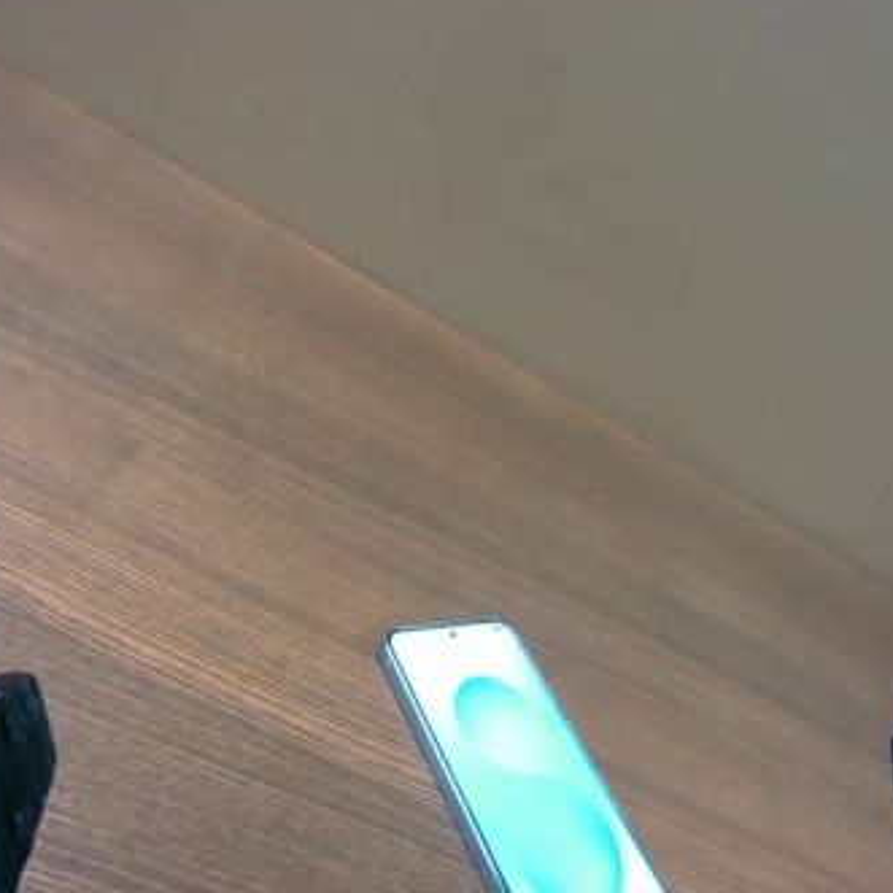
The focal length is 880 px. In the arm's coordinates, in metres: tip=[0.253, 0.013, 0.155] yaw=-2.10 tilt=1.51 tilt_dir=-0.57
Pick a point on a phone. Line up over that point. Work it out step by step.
Phone: pixel (538, 813)
Going straight down, the gripper lands: below the image
Offset right in the image ≈ 0.127 m
Offset up in the image ≈ 0.134 m
Image right, in the arm's axes = (cos(yaw), sin(yaw)) = (cos(-2.10), sin(-2.10)) = (-0.505, -0.863)
Image up, in the arm's axes = (-sin(yaw), cos(yaw)) = (0.863, -0.505)
Move = offset right × image right + offset up × image up = 0.127 × (-0.505, -0.863) + 0.134 × (0.863, -0.505) = (0.052, -0.177) m
New position = tip + move = (0.253, 0.013) + (0.052, -0.177) = (0.305, -0.164) m
Length of the move = √(0.052² + (-0.177)²) = 0.184 m
Lined up before moving (within 0.02 m)? 0.184 ≥ 0.02, so no
